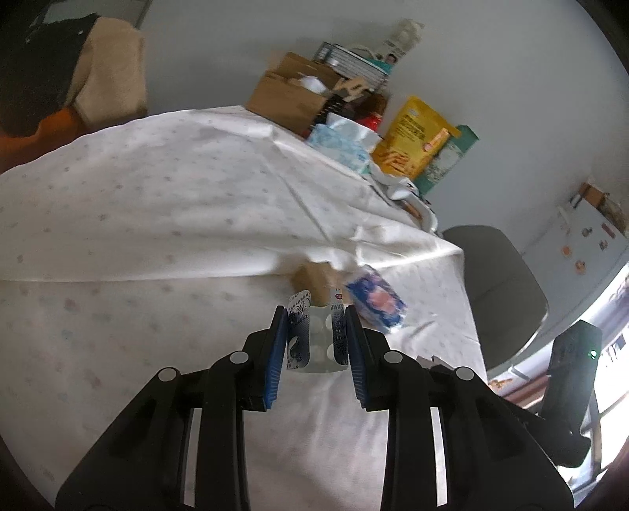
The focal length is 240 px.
<question>How far from the camera would you say the spot at pixel x=283, y=328 is?</question>
<answer>approximately 0.106 meters</answer>
<question>whether the spot at pixel x=313, y=395 is farther from the viewer than the spot at pixel x=444, y=138</question>
<answer>no</answer>
<question>Less than 0.5 meters from the camera: is that where the spot at pixel x=324, y=175 is?</question>
<answer>yes</answer>
<question>Estimate how far from the lens the spot at pixel x=487, y=132 is.</question>
<answer>approximately 0.744 meters</answer>
<question>Compare the depth of the spot at pixel x=348, y=386 and the spot at pixel x=317, y=266; which is closer to the camera?</question>
<answer>the spot at pixel x=348, y=386</answer>
<question>Determine the distance from the spot at pixel x=283, y=328 to the spot at pixel x=313, y=395.</question>
<answer>approximately 0.086 meters</answer>
